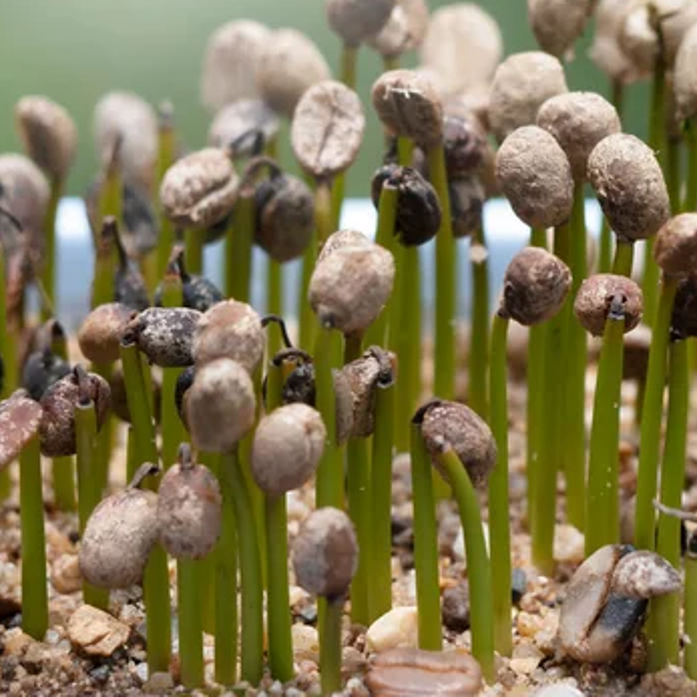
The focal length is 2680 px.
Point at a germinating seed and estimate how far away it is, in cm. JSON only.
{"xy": [121, 535], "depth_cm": 24.7}
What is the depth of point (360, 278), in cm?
24.1
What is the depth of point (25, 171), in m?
0.344
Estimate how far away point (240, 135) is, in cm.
32.9
